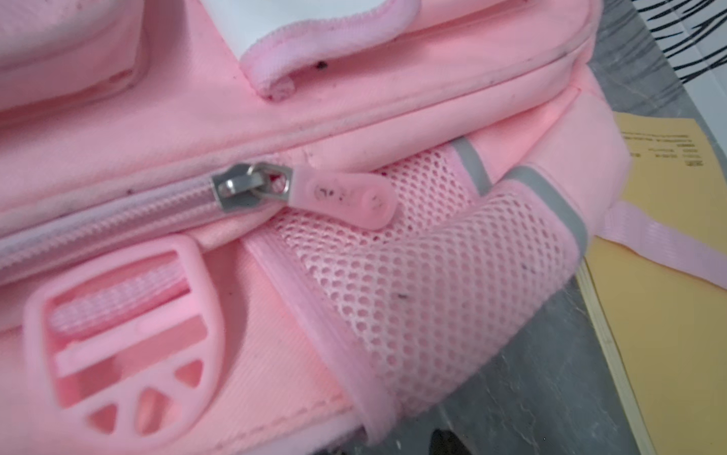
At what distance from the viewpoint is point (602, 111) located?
0.159m

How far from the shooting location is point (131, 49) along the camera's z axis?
79 millimetres

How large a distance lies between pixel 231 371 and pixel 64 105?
0.203ft

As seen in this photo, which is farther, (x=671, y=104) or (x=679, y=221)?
(x=671, y=104)

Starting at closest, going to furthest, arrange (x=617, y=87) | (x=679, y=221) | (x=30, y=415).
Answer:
(x=30, y=415) < (x=679, y=221) < (x=617, y=87)

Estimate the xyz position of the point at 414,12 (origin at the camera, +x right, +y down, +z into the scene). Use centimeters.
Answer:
(1.6, -6.4, 11.6)

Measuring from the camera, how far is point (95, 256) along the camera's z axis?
61 mm

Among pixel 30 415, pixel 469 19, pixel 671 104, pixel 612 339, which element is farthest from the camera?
pixel 671 104

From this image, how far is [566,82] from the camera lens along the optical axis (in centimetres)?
16.0

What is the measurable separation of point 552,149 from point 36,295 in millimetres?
154

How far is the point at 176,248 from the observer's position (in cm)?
6.5

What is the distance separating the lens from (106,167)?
6.3cm

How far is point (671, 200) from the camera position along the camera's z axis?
235 mm

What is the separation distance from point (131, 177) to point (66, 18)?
0.117ft

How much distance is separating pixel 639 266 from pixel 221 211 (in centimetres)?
22.5

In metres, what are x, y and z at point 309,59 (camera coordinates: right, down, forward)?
(-0.015, -0.043, 0.096)

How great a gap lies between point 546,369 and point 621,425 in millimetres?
45

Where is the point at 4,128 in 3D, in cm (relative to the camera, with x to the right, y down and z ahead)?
(-6.9, -1.8, 6.2)

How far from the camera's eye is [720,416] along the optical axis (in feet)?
0.596

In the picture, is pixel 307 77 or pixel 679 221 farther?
pixel 679 221

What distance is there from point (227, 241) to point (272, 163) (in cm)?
1.9

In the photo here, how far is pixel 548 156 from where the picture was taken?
0.425ft

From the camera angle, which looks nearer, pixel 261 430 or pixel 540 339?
pixel 261 430
